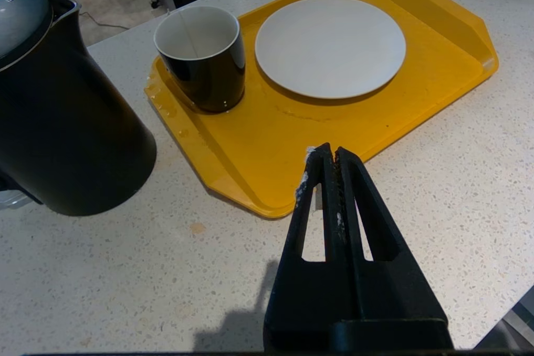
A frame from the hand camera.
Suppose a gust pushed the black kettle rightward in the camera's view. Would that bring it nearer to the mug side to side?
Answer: Yes.
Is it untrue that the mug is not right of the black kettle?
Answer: Yes.
